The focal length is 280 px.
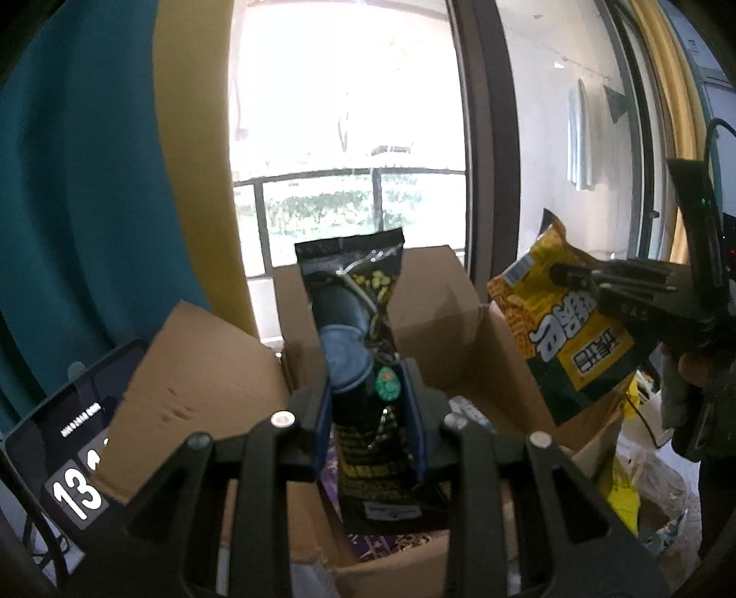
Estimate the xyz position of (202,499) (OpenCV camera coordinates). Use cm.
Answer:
(-3.7, 4.6, 4.4)

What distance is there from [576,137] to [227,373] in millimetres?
1853

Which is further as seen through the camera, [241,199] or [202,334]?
[241,199]

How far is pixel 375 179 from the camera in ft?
5.584

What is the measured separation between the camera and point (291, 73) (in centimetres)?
99.1

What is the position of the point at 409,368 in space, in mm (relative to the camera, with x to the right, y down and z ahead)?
(16, 27, 102)

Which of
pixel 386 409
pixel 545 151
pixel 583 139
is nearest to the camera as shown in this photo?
pixel 386 409

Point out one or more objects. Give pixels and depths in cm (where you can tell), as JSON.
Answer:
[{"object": "open cardboard box", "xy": [442, 298], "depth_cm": 35.8}, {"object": "yellow snack bag", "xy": [565, 330], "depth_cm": 17.8}, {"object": "tall black snack bag", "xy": [353, 285], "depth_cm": 10.4}, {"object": "tablet", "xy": [59, 442]}]

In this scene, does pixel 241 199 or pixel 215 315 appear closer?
pixel 215 315

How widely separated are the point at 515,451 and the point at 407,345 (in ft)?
0.914

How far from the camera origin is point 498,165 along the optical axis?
0.349m

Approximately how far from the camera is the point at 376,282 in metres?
0.106

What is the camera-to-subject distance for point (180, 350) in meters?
0.165

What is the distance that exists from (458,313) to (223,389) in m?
0.288

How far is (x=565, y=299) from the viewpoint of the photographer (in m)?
0.183

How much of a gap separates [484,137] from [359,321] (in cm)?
39.1

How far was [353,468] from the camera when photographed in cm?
9.0

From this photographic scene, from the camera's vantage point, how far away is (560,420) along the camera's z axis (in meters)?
0.159
